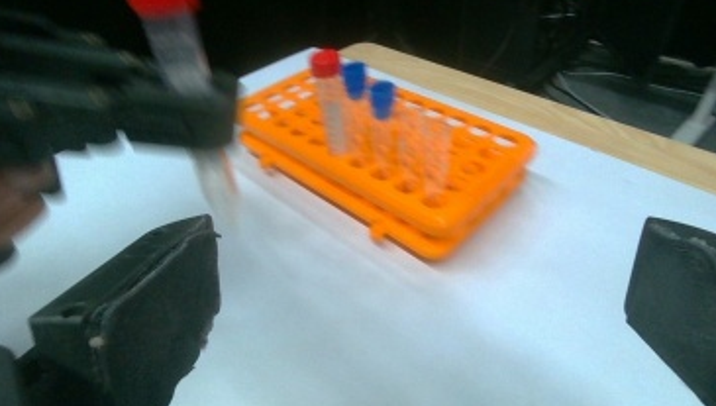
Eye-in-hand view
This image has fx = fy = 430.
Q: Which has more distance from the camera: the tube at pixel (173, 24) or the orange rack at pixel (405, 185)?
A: the orange rack
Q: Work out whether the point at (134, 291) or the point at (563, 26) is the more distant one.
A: the point at (563, 26)
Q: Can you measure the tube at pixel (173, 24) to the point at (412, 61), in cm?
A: ~48.4 centimetres
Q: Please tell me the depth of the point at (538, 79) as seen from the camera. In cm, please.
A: ~166.9 centimetres
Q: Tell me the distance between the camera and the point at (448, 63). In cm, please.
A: ~157.5 centimetres
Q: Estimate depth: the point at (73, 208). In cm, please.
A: ~37.6 centimetres
